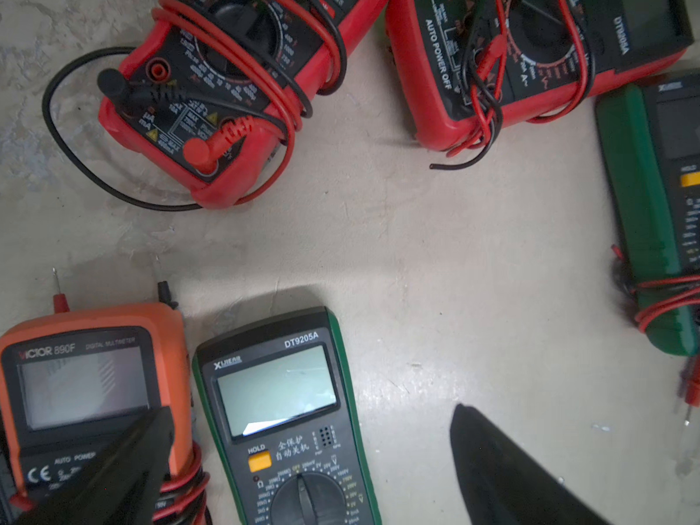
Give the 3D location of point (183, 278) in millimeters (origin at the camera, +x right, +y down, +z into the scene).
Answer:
(-104, 9, 171)

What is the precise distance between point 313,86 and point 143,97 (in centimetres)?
7.6

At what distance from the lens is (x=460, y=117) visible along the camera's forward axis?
0.164m

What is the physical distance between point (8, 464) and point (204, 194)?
0.556ft

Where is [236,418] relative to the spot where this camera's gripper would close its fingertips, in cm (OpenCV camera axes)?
(-5.1, 3.3, 6.3)

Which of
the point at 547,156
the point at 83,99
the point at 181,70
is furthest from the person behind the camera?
the point at 547,156

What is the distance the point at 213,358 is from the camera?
154 mm

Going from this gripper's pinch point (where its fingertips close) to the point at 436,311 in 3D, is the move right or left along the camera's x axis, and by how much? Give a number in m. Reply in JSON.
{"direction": "right", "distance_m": 0.069}

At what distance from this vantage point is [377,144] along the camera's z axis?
19.4 centimetres

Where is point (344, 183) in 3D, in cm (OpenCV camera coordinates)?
(-0.5, -4.8, 19.0)

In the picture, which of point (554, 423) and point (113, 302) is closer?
point (113, 302)

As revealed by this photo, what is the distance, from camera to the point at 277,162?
180 millimetres

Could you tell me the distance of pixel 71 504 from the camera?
5.3cm

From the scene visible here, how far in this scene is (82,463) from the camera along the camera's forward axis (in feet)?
0.411

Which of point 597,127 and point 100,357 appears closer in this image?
point 100,357

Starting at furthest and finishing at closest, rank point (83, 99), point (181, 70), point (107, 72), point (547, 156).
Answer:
point (547, 156) > point (83, 99) > point (181, 70) > point (107, 72)

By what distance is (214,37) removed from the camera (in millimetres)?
116

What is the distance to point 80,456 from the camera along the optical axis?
0.125 meters

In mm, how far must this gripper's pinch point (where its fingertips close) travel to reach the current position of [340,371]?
77

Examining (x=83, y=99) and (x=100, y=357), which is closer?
(x=100, y=357)

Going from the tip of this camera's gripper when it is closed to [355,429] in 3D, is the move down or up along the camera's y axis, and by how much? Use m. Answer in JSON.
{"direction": "down", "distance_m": 0.043}

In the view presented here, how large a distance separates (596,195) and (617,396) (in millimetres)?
138

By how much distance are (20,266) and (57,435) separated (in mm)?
97

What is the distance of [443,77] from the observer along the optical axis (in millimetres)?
161

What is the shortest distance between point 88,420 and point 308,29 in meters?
0.203

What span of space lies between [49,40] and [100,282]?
0.449 feet

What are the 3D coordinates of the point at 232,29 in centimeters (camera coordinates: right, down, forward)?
(-5.0, -9.1, 11.5)
